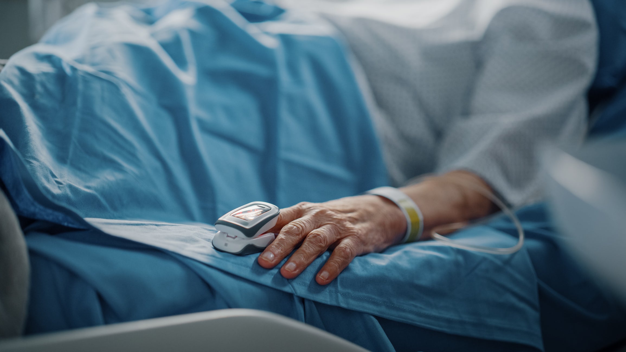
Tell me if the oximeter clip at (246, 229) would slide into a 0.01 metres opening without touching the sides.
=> no
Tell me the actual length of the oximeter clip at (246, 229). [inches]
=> 2.2 inches
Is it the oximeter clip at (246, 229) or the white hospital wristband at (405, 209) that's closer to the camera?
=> the oximeter clip
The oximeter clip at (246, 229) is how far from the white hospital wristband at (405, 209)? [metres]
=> 0.193 metres
